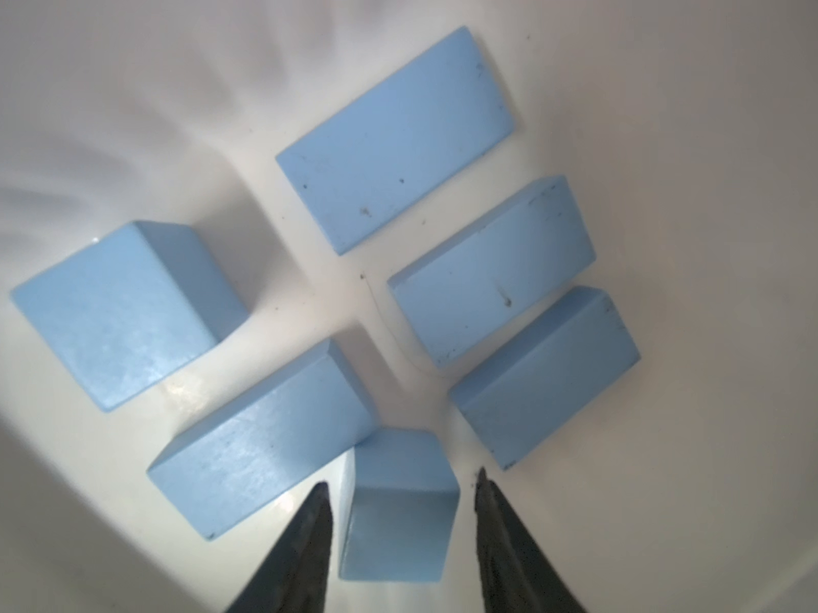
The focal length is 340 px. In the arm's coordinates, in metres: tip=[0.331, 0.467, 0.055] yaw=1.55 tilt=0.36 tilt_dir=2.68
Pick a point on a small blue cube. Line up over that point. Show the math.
Small blue cube: pixel (401, 519)
Spot straight below the gripper: (407, 500)
Error right in the picture: about -0.003 m
Error up in the picture: about 0.000 m
Picture right, in the arm's axes = (cos(yaw), sin(yaw)) = (cos(1.55), sin(1.55)) = (0.021, 1.000)
Picture up, in the arm's axes = (-sin(yaw), cos(yaw)) = (-1.000, 0.021)
Move = error right * picture right + error up * picture up = -0.003 * (0.021, 1.000) + 0.000 * (-1.000, 0.021) = (0.000, -0.003) m
New position = tip + move = (0.331, 0.467) + (0.000, -0.003) = (0.331, 0.464) m
Length of the move = sqrt(0.000^2 + (-0.003)^2) = 0.003 m
Lined up to begin with (within 0.02 m)? 0.003 < 0.02, so yes
